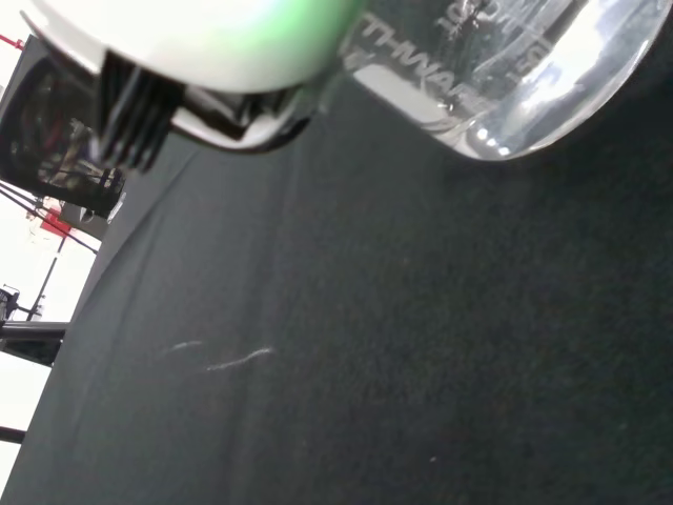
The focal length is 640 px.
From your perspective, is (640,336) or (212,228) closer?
(640,336)

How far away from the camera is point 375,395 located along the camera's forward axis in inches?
6.13

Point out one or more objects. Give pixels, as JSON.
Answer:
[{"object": "beaker", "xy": [505, 74]}]

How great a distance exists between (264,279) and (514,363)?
0.147m

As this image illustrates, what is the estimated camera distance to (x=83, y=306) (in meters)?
0.656

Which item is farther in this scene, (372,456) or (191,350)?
(191,350)

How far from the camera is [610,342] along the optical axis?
10.6 centimetres

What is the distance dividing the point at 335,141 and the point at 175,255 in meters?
0.191

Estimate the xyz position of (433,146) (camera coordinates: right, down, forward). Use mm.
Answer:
(27, -31, 184)

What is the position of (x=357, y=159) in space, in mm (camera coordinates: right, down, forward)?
(6, -33, 227)

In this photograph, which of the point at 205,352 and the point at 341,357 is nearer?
the point at 341,357

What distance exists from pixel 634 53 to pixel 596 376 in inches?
2.53

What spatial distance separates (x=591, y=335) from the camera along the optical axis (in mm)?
110

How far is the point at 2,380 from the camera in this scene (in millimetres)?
2778

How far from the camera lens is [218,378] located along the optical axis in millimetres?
250

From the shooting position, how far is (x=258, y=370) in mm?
221

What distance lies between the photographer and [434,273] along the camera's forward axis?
0.157 metres

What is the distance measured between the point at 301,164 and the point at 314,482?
0.487ft
